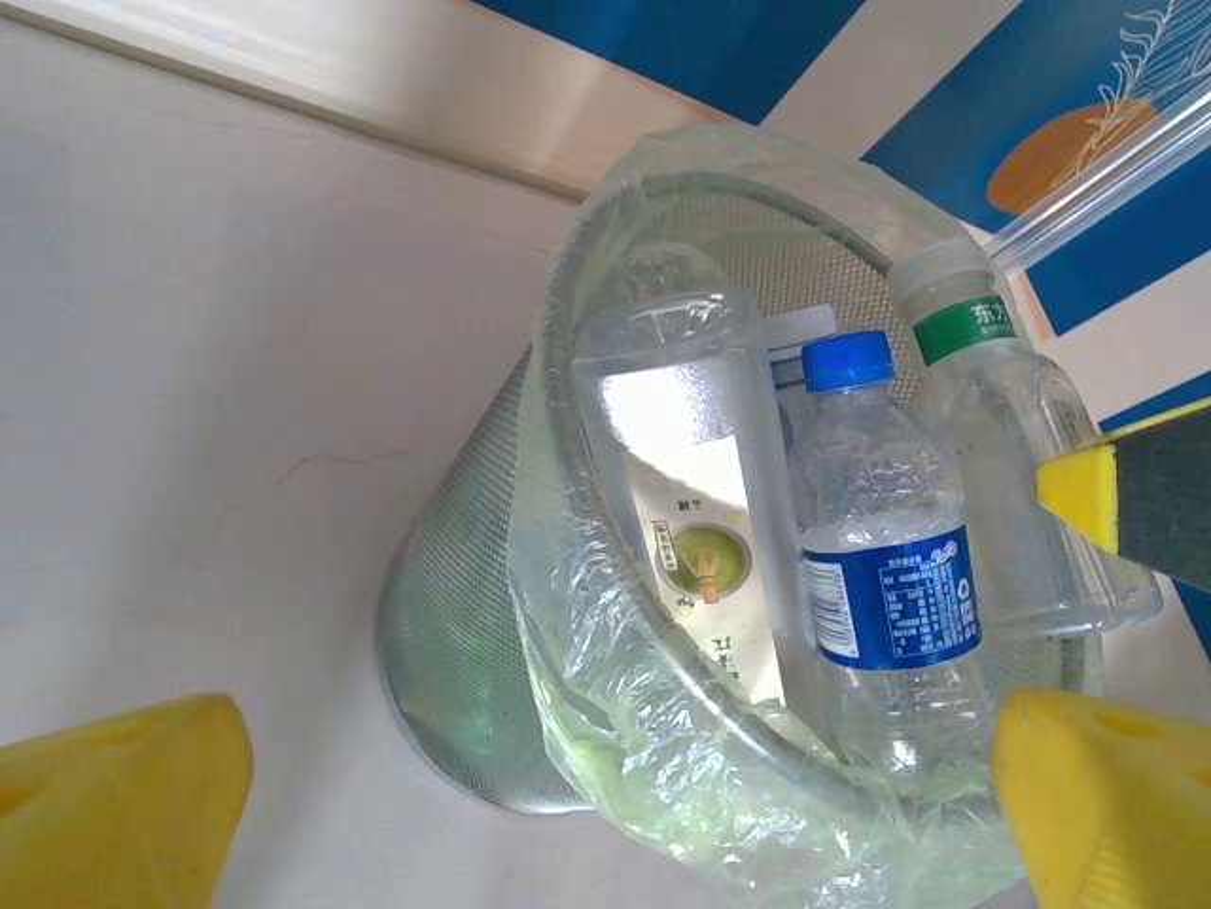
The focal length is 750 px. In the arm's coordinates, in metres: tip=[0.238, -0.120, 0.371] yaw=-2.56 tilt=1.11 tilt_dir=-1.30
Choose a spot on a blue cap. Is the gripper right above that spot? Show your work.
Blue cap: pixel (856, 358)
Where the gripper would land: (233, 874)
Gap right in the picture ≈ 0.125 m
Gap up in the picture ≈ 0.144 m
Picture right, in the arm's axes = (cos(yaw), sin(yaw)) = (cos(-2.56), sin(-2.56)) = (-0.836, -0.549)
Picture up, in the arm's axes = (-sin(yaw), cos(yaw)) = (0.549, -0.836)
Move = gap right × picture right + gap up × picture up = 0.125 × (-0.836, -0.549) + 0.144 × (0.549, -0.836) = (-0.025, -0.189) m
Target = tip + move = (0.238, -0.120) + (-0.025, -0.189) = (0.213, -0.309) m
Distance to move = √((-0.025)² + (-0.189)²) = 0.191 m
Lined up (within 0.02 m)? 0.191 ≥ 0.02, so no
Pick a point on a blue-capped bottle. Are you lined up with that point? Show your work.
Blue-capped bottle: pixel (894, 605)
Where the gripper would land: (233, 874)
Gap right in the picture ≈ 0.147 m
Gap up in the picture ≈ 0.066 m
Picture right, in the arm's axes = (cos(yaw), sin(yaw)) = (cos(-2.56), sin(-2.56)) = (-0.836, -0.549)
Picture up, in the arm's axes = (-sin(yaw), cos(yaw)) = (0.549, -0.836)
Move = gap right × picture right + gap up × picture up = 0.147 × (-0.836, -0.549) + 0.066 × (0.549, -0.836) = (-0.087, -0.136) m
Target = tip + move = (0.238, -0.120) + (-0.087, -0.136) = (0.151, -0.256) m
Distance to move = √((-0.087)² + (-0.136)²) = 0.161 m
Lined up (within 0.02 m)? 0.161 ≥ 0.02, so no
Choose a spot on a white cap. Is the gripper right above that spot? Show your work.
White cap: pixel (952, 256)
Where the gripper would land: (233, 874)
Gap right in the picture ≈ 0.194 m
Gap up in the picture ≈ 0.223 m
Picture right, in the arm's axes = (cos(yaw), sin(yaw)) = (cos(-2.56), sin(-2.56)) = (-0.836, -0.549)
Picture up, in the arm's axes = (-sin(yaw), cos(yaw)) = (0.549, -0.836)
Move = gap right × picture right + gap up × picture up = 0.194 × (-0.836, -0.549) + 0.223 × (0.549, -0.836) = (-0.040, -0.293) m
Target = tip + move = (0.238, -0.120) + (-0.040, -0.293) = (0.198, -0.413) m
Distance to move = √((-0.040)² + (-0.293)²) = 0.296 m
Lined up (within 0.02 m)? 0.296 ≥ 0.02, so no
